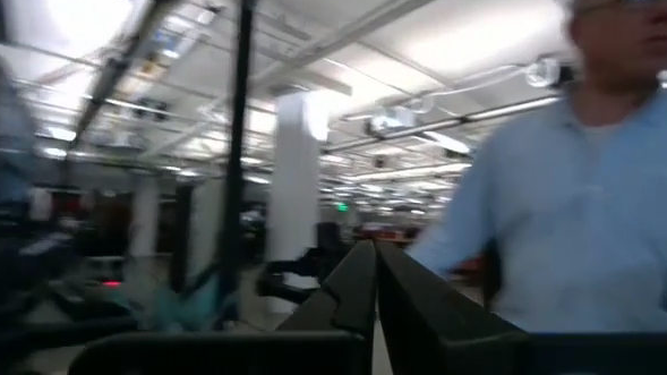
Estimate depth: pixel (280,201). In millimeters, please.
3471 mm
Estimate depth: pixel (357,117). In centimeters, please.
454.3 cm
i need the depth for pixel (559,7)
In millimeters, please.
2730 mm
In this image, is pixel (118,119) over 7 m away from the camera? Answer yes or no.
no
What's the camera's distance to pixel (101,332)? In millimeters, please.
638 mm
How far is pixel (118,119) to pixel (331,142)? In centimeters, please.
246.6 cm
